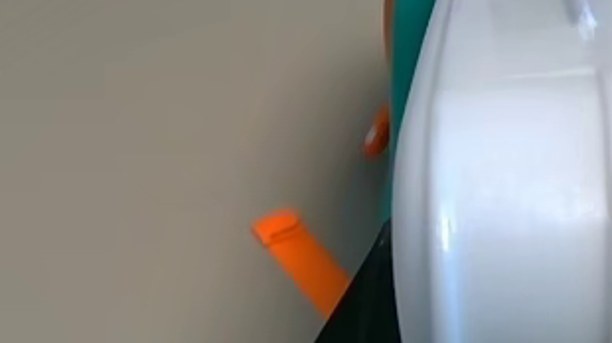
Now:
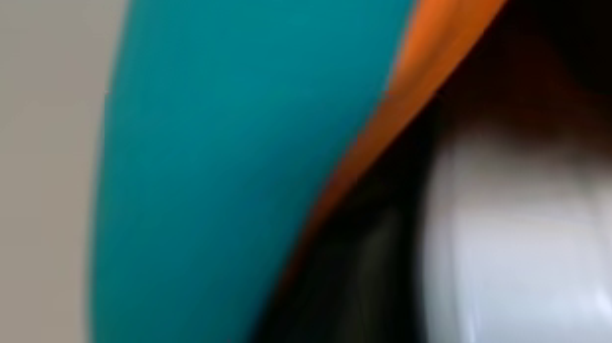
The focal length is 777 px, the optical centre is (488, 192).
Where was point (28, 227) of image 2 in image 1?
[183, 95]
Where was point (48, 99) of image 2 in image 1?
[198, 28]
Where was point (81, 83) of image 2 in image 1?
[219, 22]
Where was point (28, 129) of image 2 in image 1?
[185, 42]
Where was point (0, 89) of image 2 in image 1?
[168, 17]
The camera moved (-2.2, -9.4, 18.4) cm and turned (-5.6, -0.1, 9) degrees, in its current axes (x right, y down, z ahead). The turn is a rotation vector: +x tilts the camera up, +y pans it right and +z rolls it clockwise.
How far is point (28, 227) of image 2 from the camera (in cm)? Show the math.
In image 1: (183, 95)
Lens distortion: too large to triangulate
Depth ≈ 31.1 cm
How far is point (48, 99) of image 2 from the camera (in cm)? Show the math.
In image 1: (198, 28)
Lens distortion: too large to triangulate
Depth ≈ 36.0 cm
